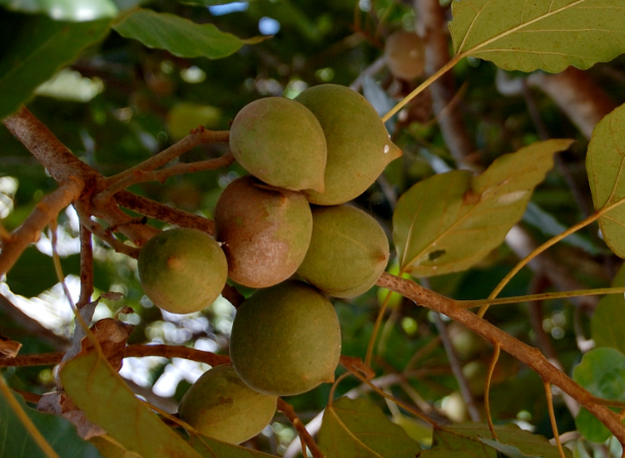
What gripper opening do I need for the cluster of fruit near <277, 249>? 9.4 centimeters
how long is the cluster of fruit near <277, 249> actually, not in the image 15.9 centimeters
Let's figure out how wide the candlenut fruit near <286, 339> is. 5.0 centimeters
